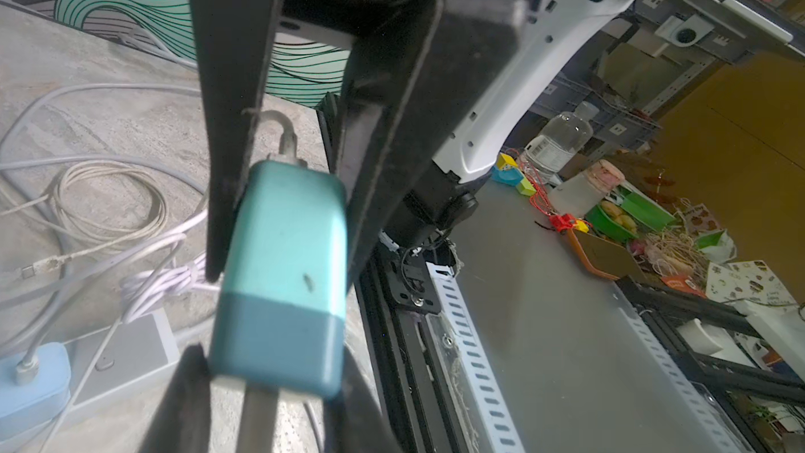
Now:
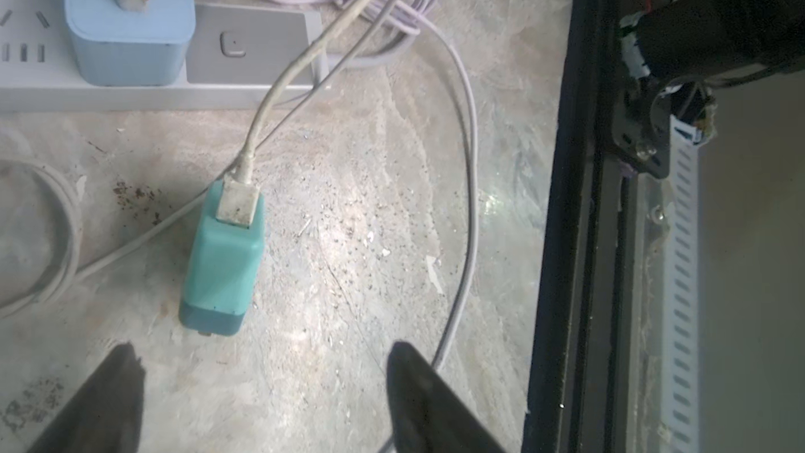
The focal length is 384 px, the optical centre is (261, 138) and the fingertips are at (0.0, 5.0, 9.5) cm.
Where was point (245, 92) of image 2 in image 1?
[120, 390]
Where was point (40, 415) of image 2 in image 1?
out of view
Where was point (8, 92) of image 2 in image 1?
out of view
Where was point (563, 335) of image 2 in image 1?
out of view
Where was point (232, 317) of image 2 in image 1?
out of view
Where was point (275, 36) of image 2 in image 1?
[133, 340]
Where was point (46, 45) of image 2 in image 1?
out of view
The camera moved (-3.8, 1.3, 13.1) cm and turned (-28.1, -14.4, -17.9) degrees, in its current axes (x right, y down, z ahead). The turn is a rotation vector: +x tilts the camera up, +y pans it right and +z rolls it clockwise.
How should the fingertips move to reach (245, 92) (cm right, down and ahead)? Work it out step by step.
Match in image 1: (120, 390)
Lens distortion: small, but non-square pixels can throw off triangulation
Estimated depth: about 19.6 cm
Right of the camera = (x - centre x) * depth / focal length = (245 - 261) * 19.6 / 384 = -0.8 cm
Down from the camera = (y - centre y) * depth / focal length = (92 - 138) * 19.6 / 384 = -2.3 cm
Offset = (right, down, depth) - fingertips = (-0.8, -2.3, 19.6) - (0.0, 5.0, 9.5) = (-0.8, -7.3, 10.1) cm
Between the fingers? no
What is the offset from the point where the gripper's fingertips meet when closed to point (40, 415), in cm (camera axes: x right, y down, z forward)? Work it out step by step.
Match in image 1: out of view, so can't triangulate
Estimated depth: about 16.3 cm
Right of the camera: about -9.4 cm
Down from the camera: about 11.0 cm
Offset = (right, down, depth) - fingertips = (-9.4, 11.0, 16.3) - (0.0, 5.0, 9.5) = (-9.4, 6.0, 6.8) cm
Between the fingers? no
